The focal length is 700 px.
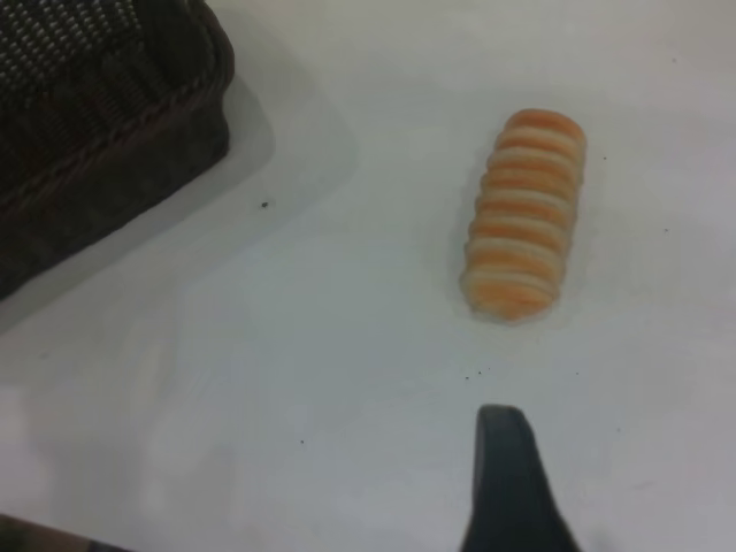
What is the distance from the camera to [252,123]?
54.3 centimetres

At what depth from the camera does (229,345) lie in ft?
1.562

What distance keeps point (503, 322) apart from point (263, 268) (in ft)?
0.557

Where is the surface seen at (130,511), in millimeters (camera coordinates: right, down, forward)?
(-145, 144, 442)

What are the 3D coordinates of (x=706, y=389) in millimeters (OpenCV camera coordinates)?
(208, 65, 427)

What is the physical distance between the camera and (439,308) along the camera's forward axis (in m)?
0.467

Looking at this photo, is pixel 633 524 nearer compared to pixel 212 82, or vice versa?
pixel 633 524

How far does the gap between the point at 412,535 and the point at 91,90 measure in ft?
1.338

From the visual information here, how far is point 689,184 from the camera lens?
18.86 inches

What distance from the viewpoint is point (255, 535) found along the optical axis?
427 mm

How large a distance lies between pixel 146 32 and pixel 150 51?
1.5 cm

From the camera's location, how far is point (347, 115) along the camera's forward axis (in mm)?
535

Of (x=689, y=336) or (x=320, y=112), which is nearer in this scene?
(x=689, y=336)

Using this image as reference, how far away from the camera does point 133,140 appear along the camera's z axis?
42.9cm

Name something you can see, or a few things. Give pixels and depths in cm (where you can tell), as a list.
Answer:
- bread (524,213): 43.7 cm
- basket (105,128)

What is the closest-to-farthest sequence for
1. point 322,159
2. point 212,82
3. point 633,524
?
1. point 633,524
2. point 212,82
3. point 322,159

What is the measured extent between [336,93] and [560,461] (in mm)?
314

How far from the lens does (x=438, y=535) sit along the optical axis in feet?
1.360
